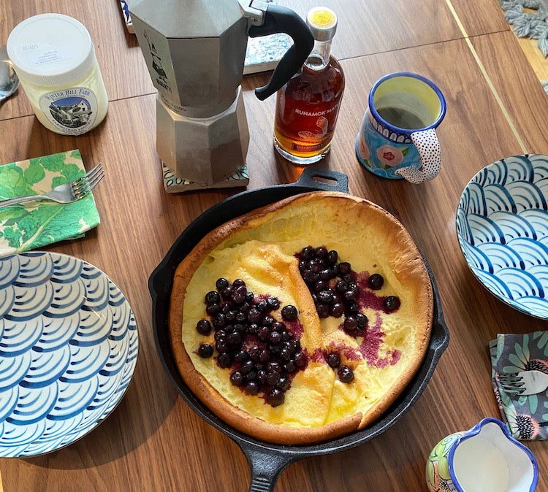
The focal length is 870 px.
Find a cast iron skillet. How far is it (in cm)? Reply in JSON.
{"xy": [256, 448], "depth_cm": 74.8}
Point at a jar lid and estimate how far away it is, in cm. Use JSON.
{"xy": [50, 50], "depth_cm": 86.5}
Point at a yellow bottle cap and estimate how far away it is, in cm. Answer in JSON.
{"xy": [321, 22], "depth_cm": 79.2}
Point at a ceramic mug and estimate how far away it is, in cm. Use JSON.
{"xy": [402, 128], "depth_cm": 89.0}
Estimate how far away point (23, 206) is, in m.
0.89
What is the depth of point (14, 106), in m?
0.95
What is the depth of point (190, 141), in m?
0.86
